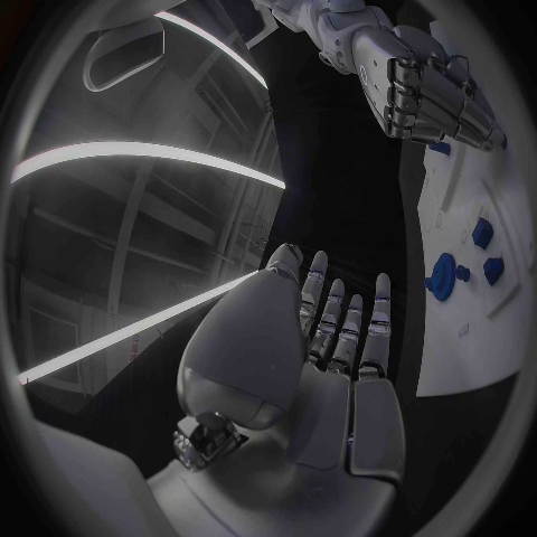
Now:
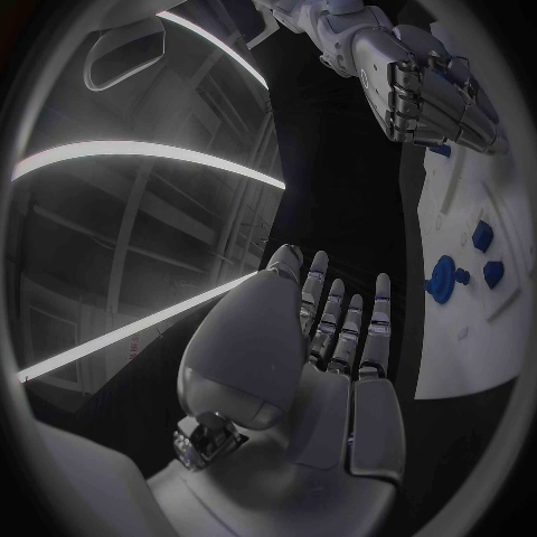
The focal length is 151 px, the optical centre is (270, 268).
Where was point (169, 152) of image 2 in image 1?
[169, 153]
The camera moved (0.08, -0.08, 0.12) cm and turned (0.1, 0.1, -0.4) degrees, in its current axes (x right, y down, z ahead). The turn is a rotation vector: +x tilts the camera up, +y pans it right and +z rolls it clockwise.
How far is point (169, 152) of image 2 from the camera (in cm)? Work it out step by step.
In image 1: (169, 153)
Lens distortion: too large to triangulate
Depth ~ 110.2 cm
